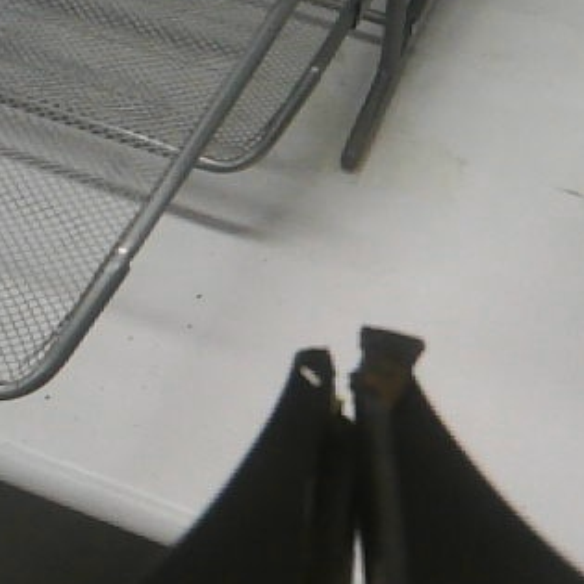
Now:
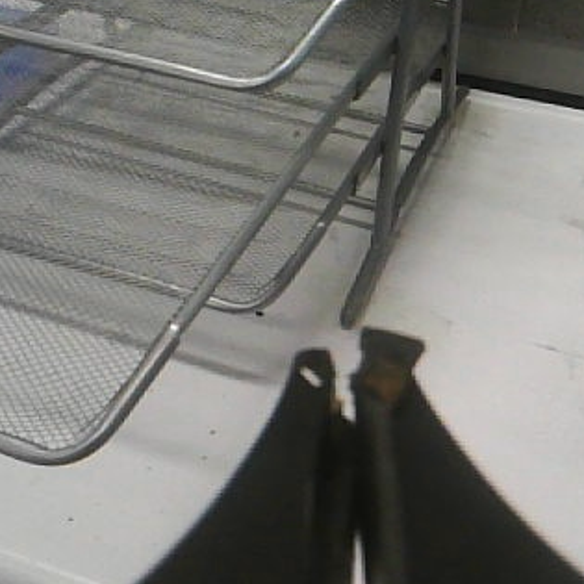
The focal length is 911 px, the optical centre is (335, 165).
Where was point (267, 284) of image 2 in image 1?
[255, 138]
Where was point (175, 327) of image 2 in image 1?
[124, 250]
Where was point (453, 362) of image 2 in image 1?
[464, 212]
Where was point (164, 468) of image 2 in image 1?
[146, 338]
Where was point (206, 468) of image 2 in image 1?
[192, 337]
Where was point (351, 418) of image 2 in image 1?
on the gripper
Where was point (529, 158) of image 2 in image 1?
out of view
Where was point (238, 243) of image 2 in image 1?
[204, 127]
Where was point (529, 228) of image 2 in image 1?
[563, 40]
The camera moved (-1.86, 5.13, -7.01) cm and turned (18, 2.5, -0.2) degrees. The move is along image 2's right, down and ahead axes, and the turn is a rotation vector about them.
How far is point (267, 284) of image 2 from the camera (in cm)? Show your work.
Match in image 1: (255, 138)
Lens distortion: small
Corrected for the turn = (255, 138) rotated by (-18, -2.5, 0.2) degrees = (210, 432)
Disparity in y = 432 - 284 = 148 px
Pixels from centre = 432 - 165 = 267 px
Depth = (focal length · move down - pixels from centre · move ahead) / disparity = (911 · 5.13 - 267 · (-7.01)) / 148 = (4673.43 - (-1871.67)) / 148 = 6545.1 / 148 = 44.2 cm
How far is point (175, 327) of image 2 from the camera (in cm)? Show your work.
Match in image 1: (124, 250)
Lens distortion: small
Corrected for the turn = (124, 250) rotated by (-18, -2.5, 0.2) degrees = (61, 560)
Disparity in y = 560 - 327 = 233 px
Pixels from centre = 560 - 165 = 395 px
Depth = (focal length · move down - pixels from centre · move ahead) / disparity = (911 · 5.13 - 395 · (-7.01)) / 233 = (4673.43 - (-2768.95)) / 233 = 7442.38 / 233 = 31.9 cm
